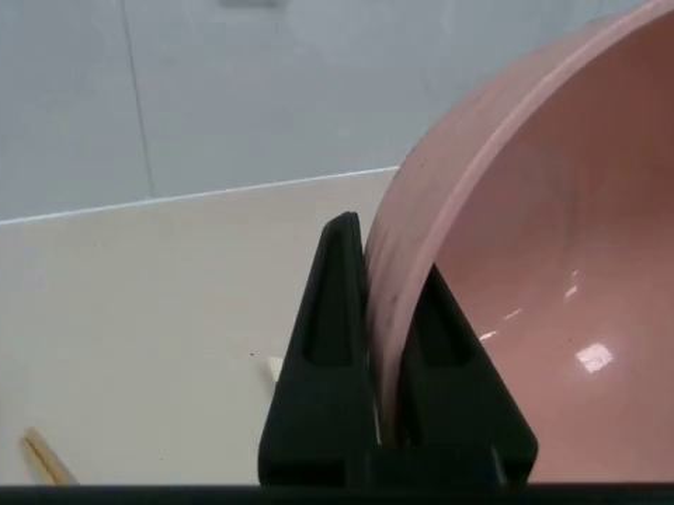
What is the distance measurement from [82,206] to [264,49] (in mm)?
317

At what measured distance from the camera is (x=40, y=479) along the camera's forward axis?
0.348 meters

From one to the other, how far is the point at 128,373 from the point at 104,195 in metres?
0.293

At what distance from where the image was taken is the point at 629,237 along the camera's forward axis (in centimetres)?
16.1

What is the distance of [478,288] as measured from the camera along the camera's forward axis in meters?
0.157

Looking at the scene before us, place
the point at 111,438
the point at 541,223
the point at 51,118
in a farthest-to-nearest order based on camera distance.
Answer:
the point at 51,118
the point at 111,438
the point at 541,223

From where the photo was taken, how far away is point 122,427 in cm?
39.0

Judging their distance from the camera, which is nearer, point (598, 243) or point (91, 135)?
point (598, 243)

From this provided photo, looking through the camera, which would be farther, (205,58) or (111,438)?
(205,58)

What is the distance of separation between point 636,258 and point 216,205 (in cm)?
56.5

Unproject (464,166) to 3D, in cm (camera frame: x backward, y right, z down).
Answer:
(-7.9, 2.2, -1.5)

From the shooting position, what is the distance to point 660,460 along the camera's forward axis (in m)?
0.156

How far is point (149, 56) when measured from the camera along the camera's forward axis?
0.541 m

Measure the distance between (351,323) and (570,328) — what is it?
0.119 meters

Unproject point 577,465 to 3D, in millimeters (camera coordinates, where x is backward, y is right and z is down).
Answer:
(-157, 83, 73)

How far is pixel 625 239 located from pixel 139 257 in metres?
0.513

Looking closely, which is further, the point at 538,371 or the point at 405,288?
the point at 538,371

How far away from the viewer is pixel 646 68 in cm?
12.0

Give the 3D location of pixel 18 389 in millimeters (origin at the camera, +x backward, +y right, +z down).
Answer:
(-404, -279, 120)

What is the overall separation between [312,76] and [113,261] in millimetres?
358

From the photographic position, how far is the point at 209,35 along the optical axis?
0.555 meters

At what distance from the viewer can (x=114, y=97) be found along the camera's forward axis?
55.1 cm

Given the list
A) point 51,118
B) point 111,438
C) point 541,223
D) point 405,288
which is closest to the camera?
point 405,288
